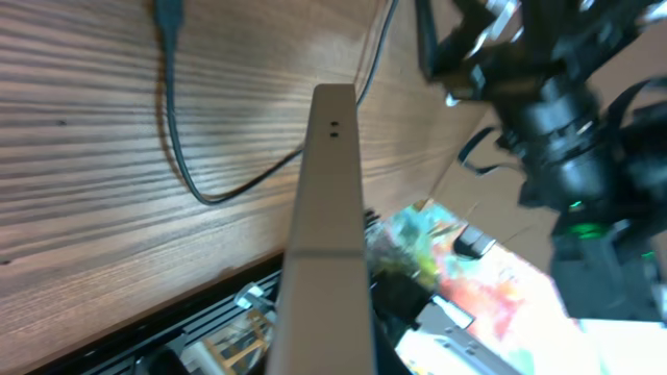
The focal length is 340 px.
Check: the point at x=464, y=296 nearer than 100 cm to camera?
=> no
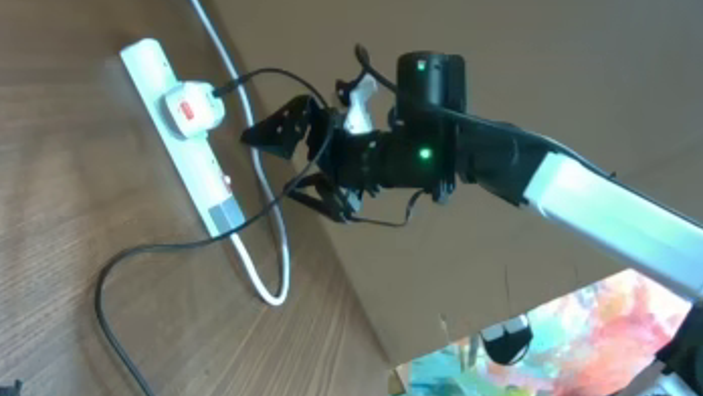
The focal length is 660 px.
Check: the point at x=471, y=21 nearer than 50 cm to camera?
=> no
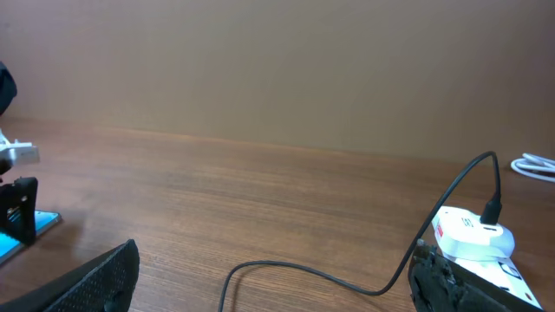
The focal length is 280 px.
Check: the point at x=214, y=134 nearer than 100 cm to camera?
=> yes
